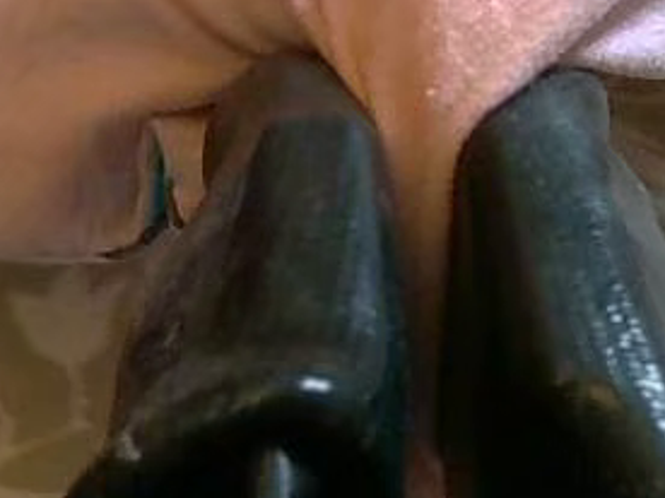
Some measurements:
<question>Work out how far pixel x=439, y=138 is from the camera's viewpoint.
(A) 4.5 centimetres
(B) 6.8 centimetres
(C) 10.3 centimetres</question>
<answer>(B)</answer>
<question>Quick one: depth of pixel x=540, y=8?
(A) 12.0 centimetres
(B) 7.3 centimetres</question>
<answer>(B)</answer>
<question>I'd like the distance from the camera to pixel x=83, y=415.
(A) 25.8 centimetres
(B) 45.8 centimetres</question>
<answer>(A)</answer>
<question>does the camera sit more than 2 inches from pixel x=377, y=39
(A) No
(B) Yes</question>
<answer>(B)</answer>
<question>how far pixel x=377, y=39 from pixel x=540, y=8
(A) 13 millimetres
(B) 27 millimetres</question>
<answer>(A)</answer>
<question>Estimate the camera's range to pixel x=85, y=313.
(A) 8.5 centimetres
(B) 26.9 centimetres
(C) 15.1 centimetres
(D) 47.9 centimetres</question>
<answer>(B)</answer>
